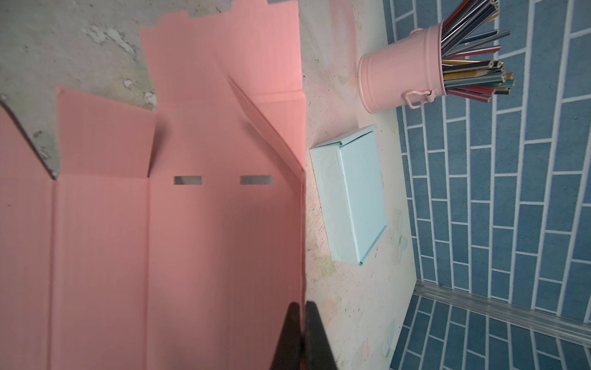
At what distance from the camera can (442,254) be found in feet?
1.984

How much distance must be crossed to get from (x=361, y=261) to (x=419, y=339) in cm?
50.4

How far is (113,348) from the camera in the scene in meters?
0.117

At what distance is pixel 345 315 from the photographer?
324mm

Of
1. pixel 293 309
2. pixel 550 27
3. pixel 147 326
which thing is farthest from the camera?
pixel 550 27

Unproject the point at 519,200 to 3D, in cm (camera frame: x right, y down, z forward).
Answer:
(49.1, 3.1, 44.7)

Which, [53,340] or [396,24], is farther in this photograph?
[396,24]

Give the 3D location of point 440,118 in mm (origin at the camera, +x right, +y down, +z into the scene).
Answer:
(334, -142, 482)

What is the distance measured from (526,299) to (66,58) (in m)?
0.882

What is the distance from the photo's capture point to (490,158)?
451 mm

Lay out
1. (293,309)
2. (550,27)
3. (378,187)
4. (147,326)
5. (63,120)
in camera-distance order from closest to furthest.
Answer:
(293,309) → (63,120) → (147,326) → (378,187) → (550,27)

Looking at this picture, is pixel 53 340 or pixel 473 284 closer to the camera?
pixel 53 340

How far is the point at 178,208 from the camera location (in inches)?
5.28

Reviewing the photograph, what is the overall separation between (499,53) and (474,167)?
0.213 metres

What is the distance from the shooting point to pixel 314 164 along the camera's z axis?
0.262 m

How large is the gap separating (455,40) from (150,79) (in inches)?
13.04

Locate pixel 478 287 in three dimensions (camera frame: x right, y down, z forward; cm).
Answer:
(52.4, 27.5, 57.9)

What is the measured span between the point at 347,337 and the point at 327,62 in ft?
1.274

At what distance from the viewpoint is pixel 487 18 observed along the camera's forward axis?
23.0 cm

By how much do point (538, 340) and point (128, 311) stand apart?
82.6 centimetres

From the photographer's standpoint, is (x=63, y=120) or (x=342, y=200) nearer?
(x=63, y=120)

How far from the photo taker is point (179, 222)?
0.439ft

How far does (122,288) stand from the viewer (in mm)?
123
